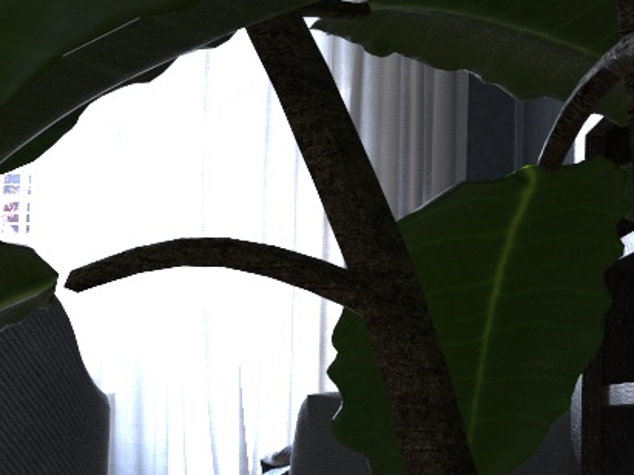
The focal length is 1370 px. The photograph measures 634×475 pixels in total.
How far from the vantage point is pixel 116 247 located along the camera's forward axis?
5700 millimetres

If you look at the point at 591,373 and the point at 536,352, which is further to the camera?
the point at 591,373

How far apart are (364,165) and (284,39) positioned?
0.12ft

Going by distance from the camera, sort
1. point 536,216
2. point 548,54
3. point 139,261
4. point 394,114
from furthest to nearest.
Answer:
point 394,114
point 548,54
point 536,216
point 139,261

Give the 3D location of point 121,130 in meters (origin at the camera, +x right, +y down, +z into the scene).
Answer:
(-0.83, -0.45, 5.77)

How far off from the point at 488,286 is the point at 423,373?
6 cm

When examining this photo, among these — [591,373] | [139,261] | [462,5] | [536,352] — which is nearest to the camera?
[139,261]

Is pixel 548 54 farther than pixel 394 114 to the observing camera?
No

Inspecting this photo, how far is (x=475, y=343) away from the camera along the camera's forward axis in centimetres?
38

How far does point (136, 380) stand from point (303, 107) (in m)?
5.38

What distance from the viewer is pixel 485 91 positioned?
19.8ft

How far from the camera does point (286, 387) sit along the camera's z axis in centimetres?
568

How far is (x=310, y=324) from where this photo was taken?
571 cm

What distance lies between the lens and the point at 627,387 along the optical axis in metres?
2.13

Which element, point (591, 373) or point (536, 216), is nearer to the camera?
point (536, 216)

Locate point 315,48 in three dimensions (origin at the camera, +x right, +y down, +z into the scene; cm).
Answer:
(0, -5, 33)

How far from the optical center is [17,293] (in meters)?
0.30

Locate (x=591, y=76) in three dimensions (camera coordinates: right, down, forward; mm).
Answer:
(61, -36, 311)

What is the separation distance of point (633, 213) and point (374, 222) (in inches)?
4.3

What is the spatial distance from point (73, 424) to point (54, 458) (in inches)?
2.9

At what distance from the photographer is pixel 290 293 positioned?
5.72m

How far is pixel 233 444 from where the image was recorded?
558 centimetres

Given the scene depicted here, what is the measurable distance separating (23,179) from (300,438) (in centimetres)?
397
